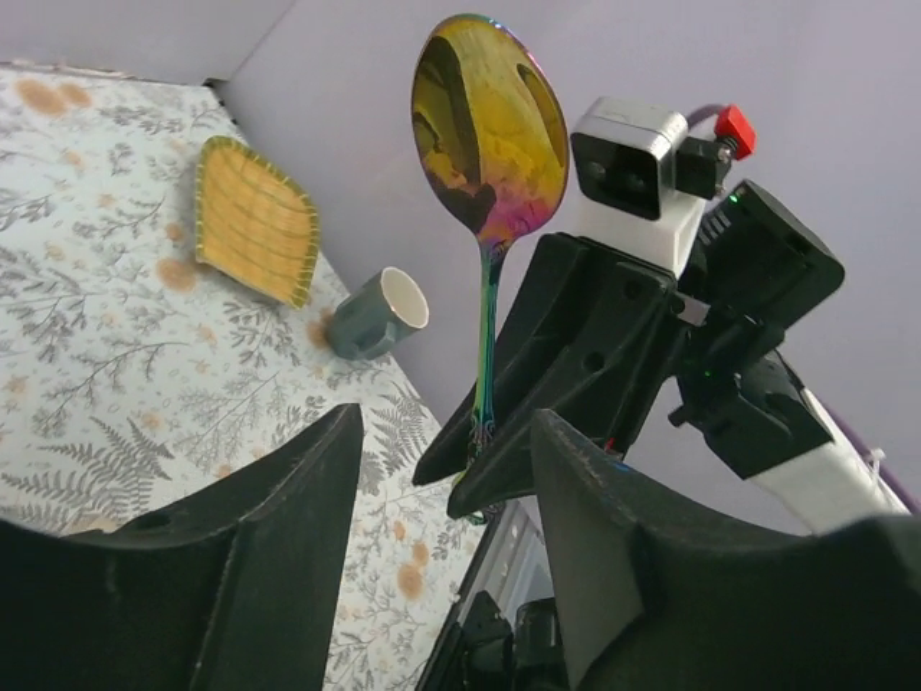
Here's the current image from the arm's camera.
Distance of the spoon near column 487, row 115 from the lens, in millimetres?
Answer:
Close to 143 mm.
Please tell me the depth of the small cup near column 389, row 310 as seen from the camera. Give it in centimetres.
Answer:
Its depth is about 63.0 cm.
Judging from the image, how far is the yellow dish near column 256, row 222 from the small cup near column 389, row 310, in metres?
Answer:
Best guess: 0.208 m.
